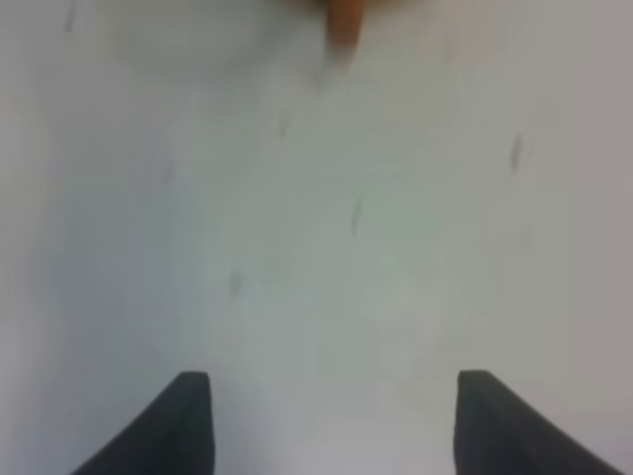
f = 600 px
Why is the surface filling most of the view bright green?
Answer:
It isn't green; it's pale grey-white.
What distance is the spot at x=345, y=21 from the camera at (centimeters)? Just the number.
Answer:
27.2
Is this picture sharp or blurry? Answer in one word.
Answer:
Blurry
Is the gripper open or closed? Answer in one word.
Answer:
Open
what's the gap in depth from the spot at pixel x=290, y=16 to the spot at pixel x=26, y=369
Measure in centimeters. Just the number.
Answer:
5.6
